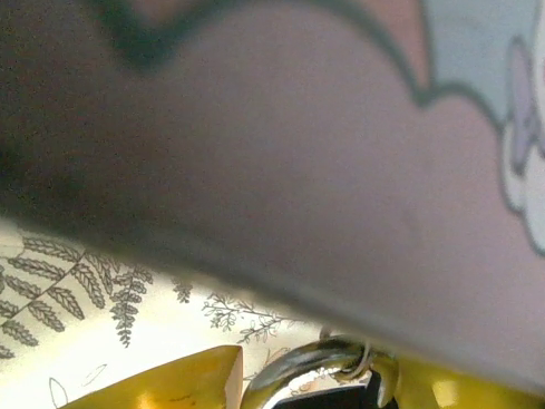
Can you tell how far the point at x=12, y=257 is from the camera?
The point at x=12, y=257 has a depth from the camera of 90 millimetres.
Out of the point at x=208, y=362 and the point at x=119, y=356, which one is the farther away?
Of the point at x=208, y=362 and the point at x=119, y=356, the one sitting further away is the point at x=119, y=356.
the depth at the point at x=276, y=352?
The depth of the point at x=276, y=352 is 163 millimetres.
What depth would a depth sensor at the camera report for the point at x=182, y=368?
The camera sees the point at x=182, y=368 at a depth of 79 millimetres.
